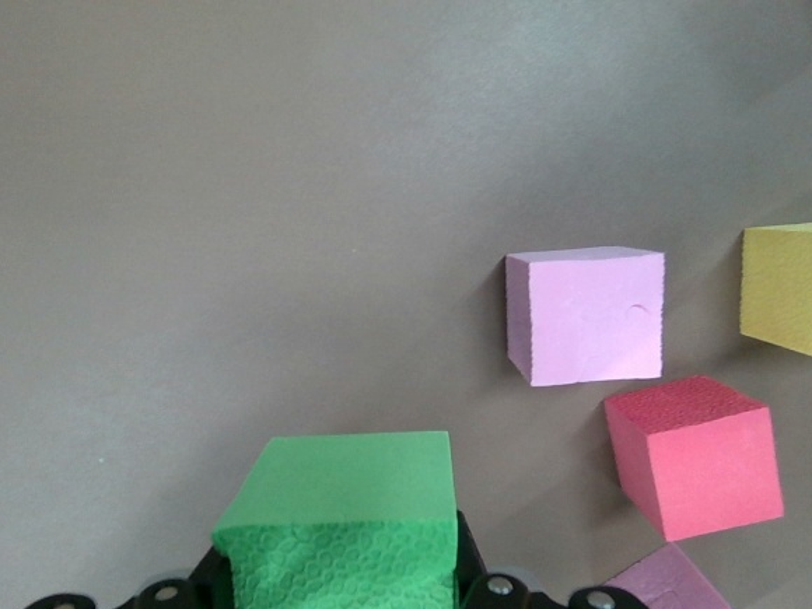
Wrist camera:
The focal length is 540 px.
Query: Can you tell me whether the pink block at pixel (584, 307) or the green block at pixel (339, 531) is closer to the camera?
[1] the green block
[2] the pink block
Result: [1]
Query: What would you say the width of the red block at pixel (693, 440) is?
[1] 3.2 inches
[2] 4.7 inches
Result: [1]
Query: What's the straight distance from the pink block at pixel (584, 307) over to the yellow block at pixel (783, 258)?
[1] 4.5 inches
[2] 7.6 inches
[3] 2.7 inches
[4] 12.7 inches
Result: [1]
